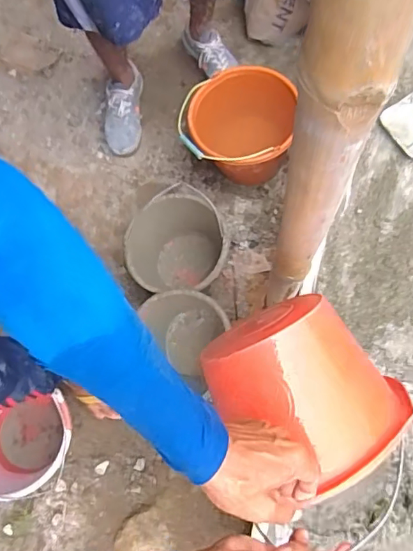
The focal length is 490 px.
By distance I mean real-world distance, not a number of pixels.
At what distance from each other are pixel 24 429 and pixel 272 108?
961 millimetres

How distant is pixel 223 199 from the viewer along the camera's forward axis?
4.304 ft

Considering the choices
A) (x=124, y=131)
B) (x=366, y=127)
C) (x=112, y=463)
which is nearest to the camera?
(x=366, y=127)

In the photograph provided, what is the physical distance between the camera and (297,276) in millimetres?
722

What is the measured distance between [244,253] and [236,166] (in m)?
0.226

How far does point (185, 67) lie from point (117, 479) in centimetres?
114.5

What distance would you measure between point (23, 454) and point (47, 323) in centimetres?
98.5

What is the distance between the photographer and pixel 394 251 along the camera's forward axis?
3.522 ft

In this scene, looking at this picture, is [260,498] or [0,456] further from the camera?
[0,456]

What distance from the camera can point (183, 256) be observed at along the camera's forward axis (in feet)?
4.158

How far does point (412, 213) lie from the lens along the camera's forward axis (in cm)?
116.7

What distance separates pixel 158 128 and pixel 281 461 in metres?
1.192

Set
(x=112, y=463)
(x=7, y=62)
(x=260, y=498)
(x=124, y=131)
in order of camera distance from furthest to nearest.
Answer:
(x=7, y=62), (x=124, y=131), (x=112, y=463), (x=260, y=498)

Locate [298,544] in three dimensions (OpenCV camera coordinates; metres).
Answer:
(0.093, 0.265, 0.494)

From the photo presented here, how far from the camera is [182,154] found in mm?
1354

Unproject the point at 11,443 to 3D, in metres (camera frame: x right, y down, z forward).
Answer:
(-0.439, 0.379, 1.204)

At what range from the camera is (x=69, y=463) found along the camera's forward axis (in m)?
1.195

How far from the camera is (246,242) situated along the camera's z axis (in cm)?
126.5

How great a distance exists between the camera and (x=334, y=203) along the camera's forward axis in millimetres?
438

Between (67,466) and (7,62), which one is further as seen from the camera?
(7,62)

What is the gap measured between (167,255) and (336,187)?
90.4 centimetres

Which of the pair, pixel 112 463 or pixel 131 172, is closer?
pixel 112 463

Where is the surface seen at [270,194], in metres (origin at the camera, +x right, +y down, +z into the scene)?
(0.175, -0.221, 1.303)
